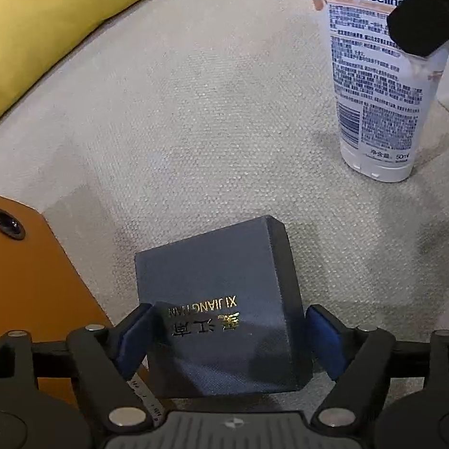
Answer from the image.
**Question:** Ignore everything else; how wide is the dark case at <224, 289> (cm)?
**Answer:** roughly 6 cm

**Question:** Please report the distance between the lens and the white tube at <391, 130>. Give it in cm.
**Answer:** Depth: 13 cm.

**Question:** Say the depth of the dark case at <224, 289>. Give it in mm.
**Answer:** I'd estimate 139 mm.

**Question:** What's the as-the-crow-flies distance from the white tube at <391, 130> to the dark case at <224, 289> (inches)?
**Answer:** It's about 4 in.

